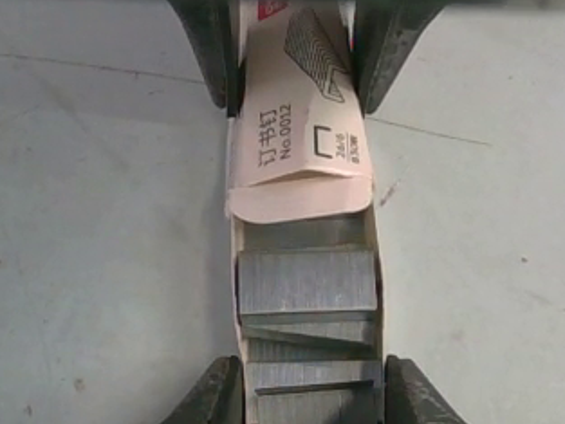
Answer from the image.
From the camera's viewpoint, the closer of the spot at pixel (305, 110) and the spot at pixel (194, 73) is the spot at pixel (305, 110).
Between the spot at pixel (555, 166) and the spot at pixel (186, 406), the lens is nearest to the spot at pixel (186, 406).
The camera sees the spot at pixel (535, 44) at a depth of nineteen centimetres.
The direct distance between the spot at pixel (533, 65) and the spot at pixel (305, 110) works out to seven centimetres.
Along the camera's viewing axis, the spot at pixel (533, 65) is nineteen centimetres out.
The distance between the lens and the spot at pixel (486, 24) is twenty centimetres.
